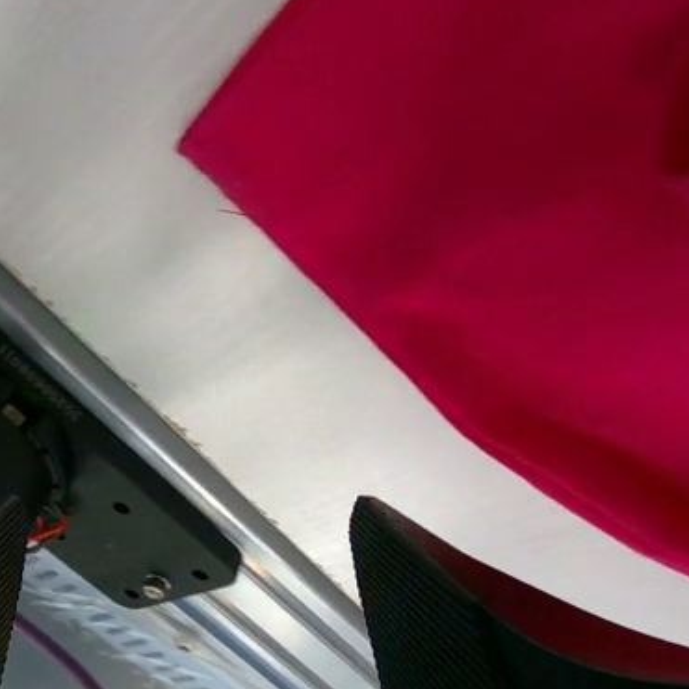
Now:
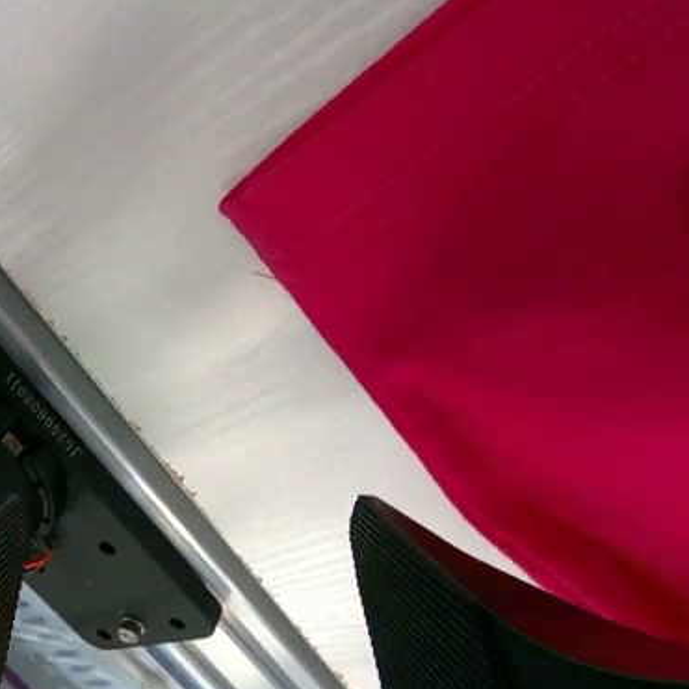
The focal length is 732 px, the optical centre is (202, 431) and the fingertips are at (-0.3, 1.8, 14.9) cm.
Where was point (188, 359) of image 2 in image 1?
[173, 309]
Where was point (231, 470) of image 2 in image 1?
[232, 417]
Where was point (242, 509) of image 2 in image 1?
[248, 454]
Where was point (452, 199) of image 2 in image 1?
[409, 106]
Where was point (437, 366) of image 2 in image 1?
[419, 284]
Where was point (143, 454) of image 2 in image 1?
[144, 410]
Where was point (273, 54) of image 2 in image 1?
out of view
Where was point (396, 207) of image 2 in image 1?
[353, 122]
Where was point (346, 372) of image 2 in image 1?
[330, 303]
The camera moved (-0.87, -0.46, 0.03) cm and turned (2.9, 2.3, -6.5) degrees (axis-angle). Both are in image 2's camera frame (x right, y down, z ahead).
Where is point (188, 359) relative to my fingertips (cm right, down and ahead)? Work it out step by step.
Match in image 1: (173, 309)
Lens distortion: small
With the camera's turn undone = (173, 309) rotated by (-2.9, -2.3, 6.5) degrees = (156, 342)
Disparity in x = 156 - 188 = -32 px
Pixels from centre = 156 - 202 = -46 px
Depth = (focal length * move right - pixels from centre * move ahead) / disparity = (732 * (-0.87) - (-46) * 0.03) / (-32) = (-636.84 - (-1.38)) / (-32) = -635.46 / (-32) = 19.9 cm
Right of the camera = (x - centre x) * depth / focal length = (188 - 202) * 19.9 / 732 = -0.4 cm
Down from the camera = (y - centre y) * depth / focal length = (359 - 431) * 19.9 / 732 = -2.0 cm
Offset = (right, down, depth) - fingertips = (-0.4, -2.0, 19.9) - (-0.3, 1.8, 14.9) = (-0.1, -3.8, 5.0) cm
Between the fingers? no
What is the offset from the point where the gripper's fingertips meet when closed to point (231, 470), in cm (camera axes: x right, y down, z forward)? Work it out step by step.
Match in image 1: (232, 417)
Lens distortion: small
With the camera's turn undone = (232, 417) rotated by (-2.9, -2.3, 6.5) degrees = (202, 456)
Disparity in x = 202 - 231 = -29 px
Pixels from centre = 202 - 202 = 0 px
Depth = (focal length * move right - pixels from centre * move ahead) / disparity = (732 * (-0.87) - 0 * 0.03) / (-29) = (-636.84 - 0) / (-29) = -636.84 / (-29) = 22.0 cm
Right of the camera = (x - centre x) * depth / focal length = (231 - 202) * 22.0 / 732 = 0.9 cm
Down from the camera = (y - centre y) * depth / focal length = (470 - 431) * 22.0 / 732 = 1.2 cm
Offset = (right, down, depth) - fingertips = (0.9, 1.2, 22.0) - (-0.3, 1.8, 14.9) = (1.2, -0.6, 7.1) cm
Between the fingers? no
